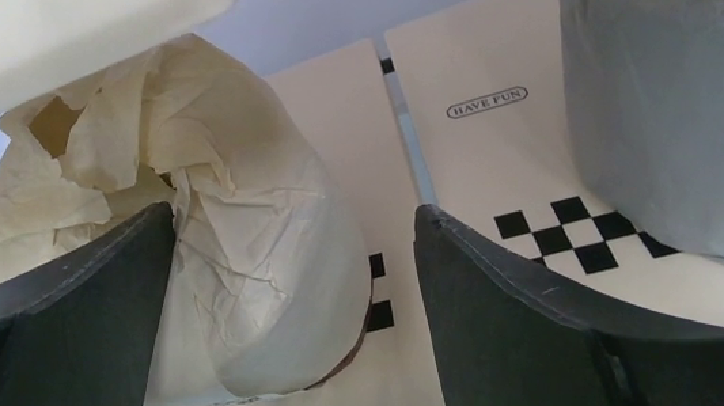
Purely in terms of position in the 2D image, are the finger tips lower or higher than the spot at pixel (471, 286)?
The finger tips are higher in the 2D image.
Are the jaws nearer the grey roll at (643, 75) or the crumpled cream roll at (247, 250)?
The crumpled cream roll sits closer.
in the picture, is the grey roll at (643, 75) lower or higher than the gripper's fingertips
The grey roll at (643, 75) is higher in the picture.
